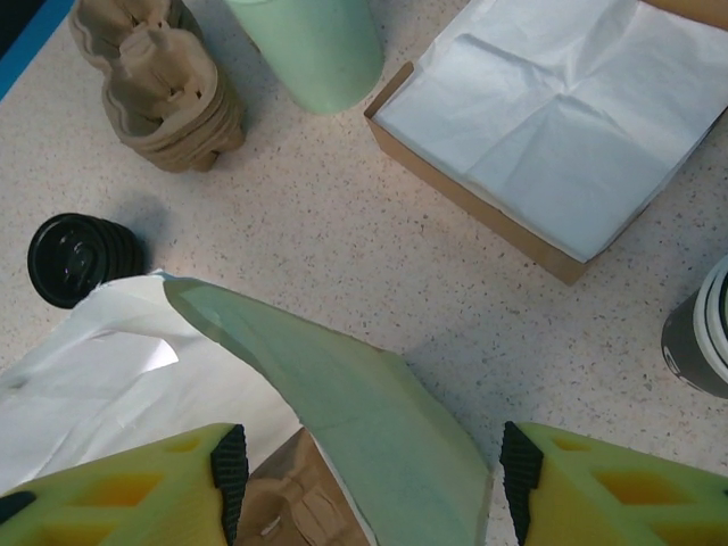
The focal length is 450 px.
> Check the distance from my fingertips to the box at 504,224.
Approx. 0.265 m
> Check the distance from my fingertips to the black lid at 69,250.
Approx. 0.447 m
